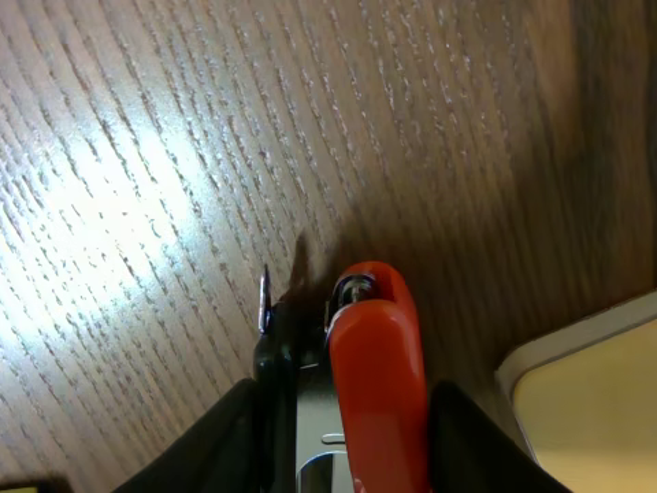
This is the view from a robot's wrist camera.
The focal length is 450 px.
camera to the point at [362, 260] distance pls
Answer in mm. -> 93 mm.
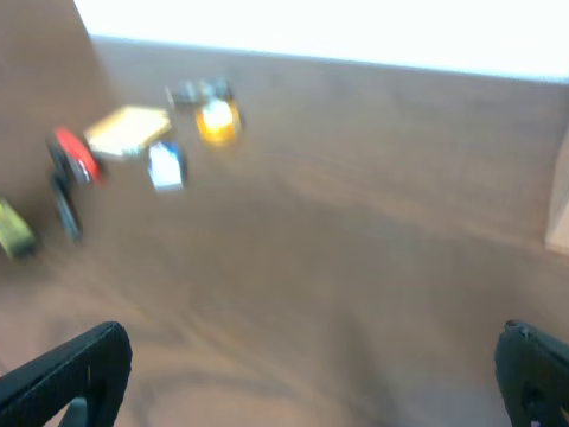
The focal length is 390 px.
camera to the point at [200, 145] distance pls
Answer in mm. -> 488 mm.
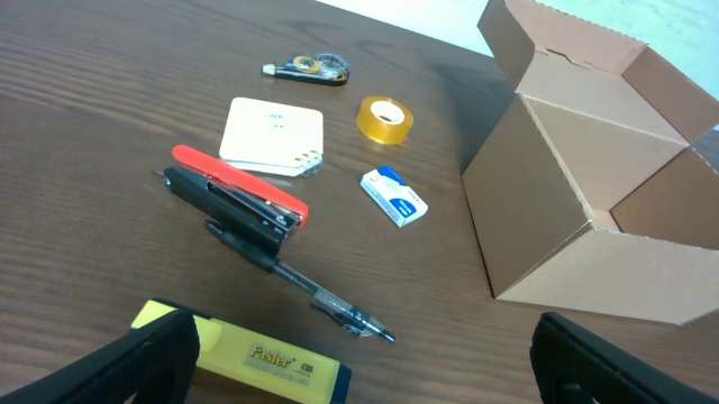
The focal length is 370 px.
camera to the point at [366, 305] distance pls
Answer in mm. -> 244 mm.
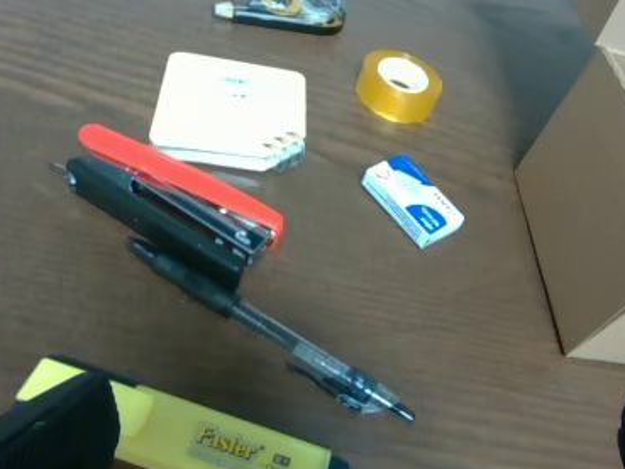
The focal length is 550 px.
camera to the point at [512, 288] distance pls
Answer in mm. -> 292 mm.
